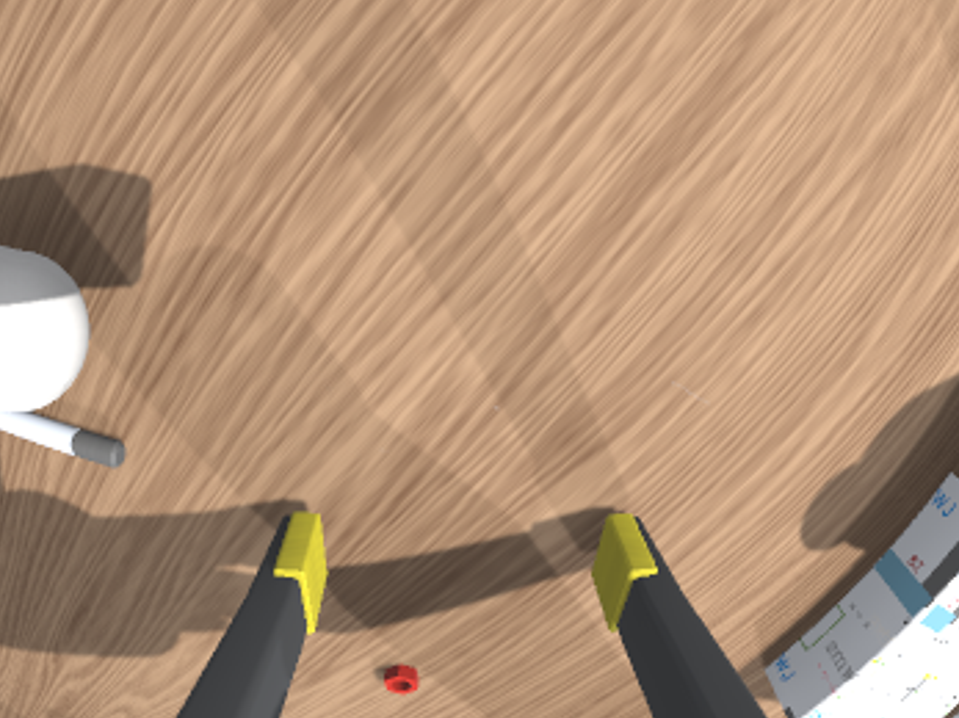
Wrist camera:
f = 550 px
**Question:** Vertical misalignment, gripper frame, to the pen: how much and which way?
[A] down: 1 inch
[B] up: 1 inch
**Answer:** [B] up: 1 inch

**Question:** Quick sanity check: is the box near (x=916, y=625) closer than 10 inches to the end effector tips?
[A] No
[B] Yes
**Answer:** [B] Yes

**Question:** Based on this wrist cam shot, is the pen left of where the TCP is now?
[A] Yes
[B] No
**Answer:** [A] Yes

